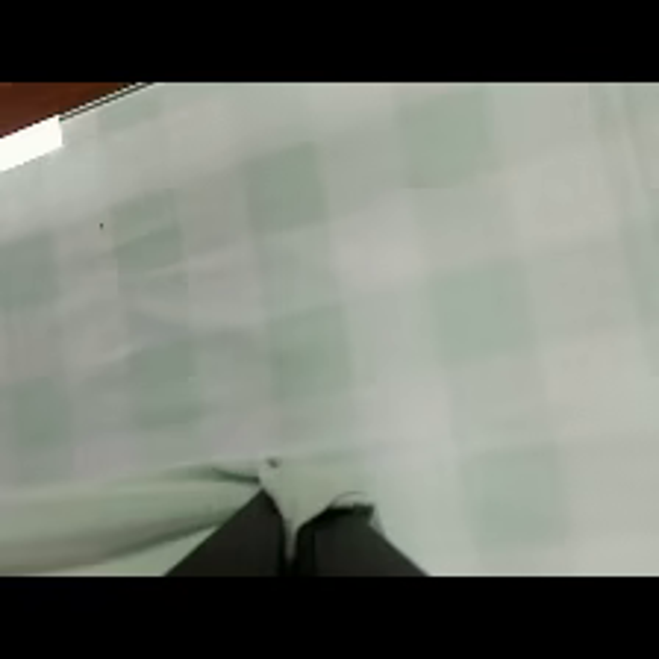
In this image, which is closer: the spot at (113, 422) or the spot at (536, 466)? the spot at (536, 466)
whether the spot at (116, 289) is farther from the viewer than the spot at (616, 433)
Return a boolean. true
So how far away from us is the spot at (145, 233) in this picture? 36.0 cm
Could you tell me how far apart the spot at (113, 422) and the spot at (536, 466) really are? 21.0 cm
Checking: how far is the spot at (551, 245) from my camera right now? 29.0 cm
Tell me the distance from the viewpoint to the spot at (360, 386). 31.3 cm
